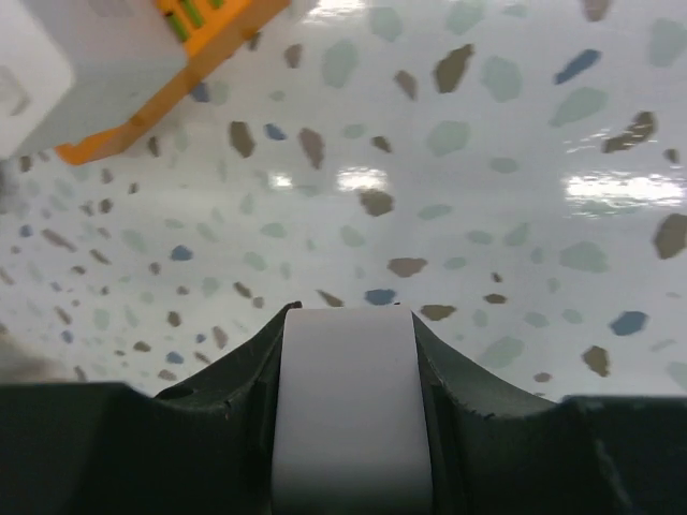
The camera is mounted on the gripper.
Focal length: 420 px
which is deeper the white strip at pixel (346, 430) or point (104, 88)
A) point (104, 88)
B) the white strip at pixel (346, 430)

A)

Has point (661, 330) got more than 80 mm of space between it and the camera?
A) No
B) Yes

B)

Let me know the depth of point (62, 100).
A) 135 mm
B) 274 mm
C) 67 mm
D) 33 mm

A)

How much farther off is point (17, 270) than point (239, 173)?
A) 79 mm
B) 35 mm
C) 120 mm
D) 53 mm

C)

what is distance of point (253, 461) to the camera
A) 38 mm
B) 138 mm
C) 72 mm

C)

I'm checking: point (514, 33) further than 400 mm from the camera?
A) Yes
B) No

B)

